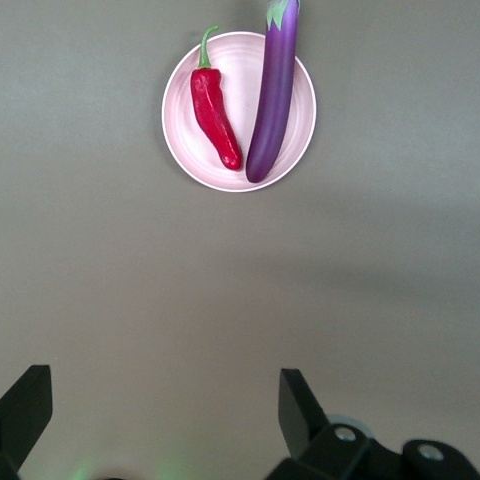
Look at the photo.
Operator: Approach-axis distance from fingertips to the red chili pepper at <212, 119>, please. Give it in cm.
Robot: 34 cm
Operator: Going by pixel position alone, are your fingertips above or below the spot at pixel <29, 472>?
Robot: Above
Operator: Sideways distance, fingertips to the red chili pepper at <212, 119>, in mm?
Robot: Right by 38 mm
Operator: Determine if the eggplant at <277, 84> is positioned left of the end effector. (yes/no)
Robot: No
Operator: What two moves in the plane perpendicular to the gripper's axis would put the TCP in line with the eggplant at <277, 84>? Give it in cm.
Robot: Right by 11 cm / up by 22 cm
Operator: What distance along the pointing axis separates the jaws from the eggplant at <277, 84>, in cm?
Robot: 31 cm
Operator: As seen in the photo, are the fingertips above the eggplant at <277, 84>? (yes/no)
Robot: No
